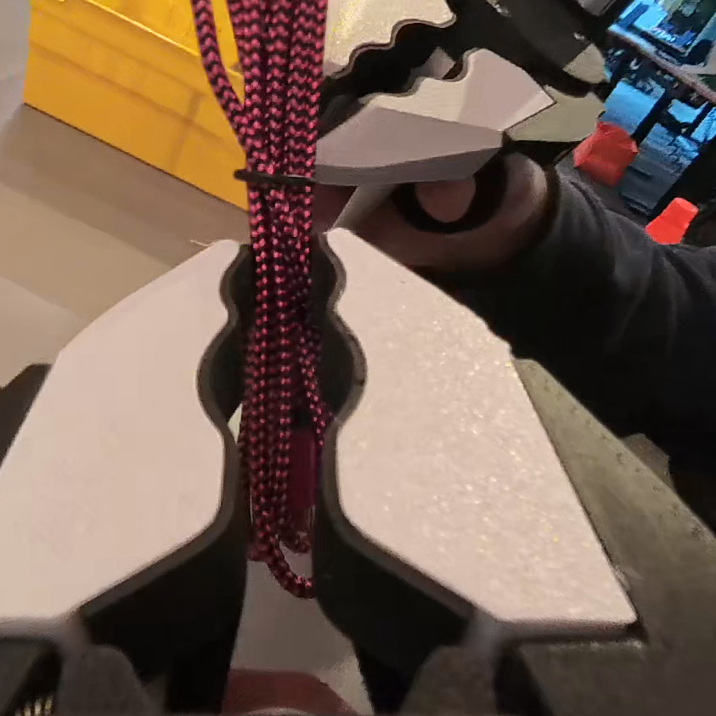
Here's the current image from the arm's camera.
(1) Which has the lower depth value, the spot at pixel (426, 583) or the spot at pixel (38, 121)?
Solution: spot at pixel (426, 583)
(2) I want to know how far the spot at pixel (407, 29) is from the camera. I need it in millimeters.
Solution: 186
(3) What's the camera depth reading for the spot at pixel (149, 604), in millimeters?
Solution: 67
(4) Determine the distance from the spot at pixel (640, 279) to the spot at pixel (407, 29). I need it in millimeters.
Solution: 239
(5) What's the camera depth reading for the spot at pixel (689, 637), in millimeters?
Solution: 68
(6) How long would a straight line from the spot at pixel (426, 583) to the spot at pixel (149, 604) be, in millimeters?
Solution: 27
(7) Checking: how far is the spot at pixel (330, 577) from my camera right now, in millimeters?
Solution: 77
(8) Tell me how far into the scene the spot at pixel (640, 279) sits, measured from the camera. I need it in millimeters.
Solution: 378
